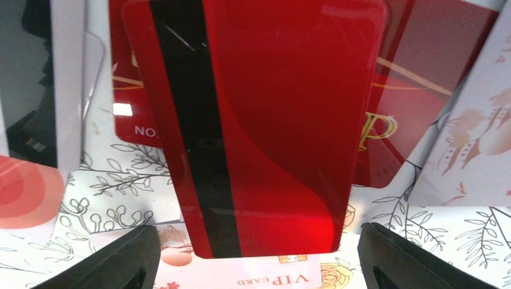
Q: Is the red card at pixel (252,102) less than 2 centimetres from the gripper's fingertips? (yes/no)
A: no
